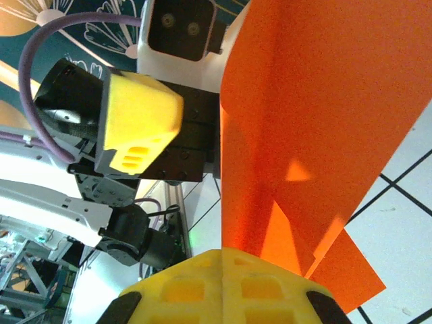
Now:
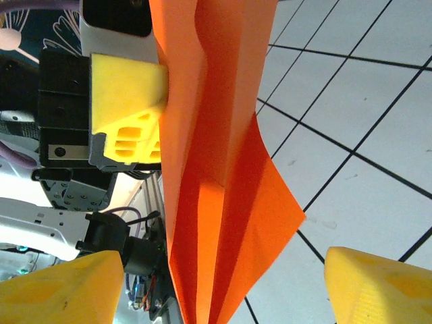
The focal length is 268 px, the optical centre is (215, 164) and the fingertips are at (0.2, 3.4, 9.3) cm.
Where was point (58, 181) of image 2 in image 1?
[90, 176]
